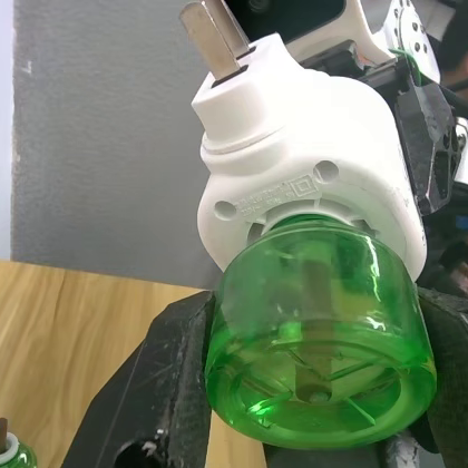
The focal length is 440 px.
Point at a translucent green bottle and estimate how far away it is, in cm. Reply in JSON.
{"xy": [320, 362], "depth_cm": 7.7}
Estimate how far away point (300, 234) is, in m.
0.091
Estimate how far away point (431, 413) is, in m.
0.087
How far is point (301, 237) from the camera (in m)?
0.090
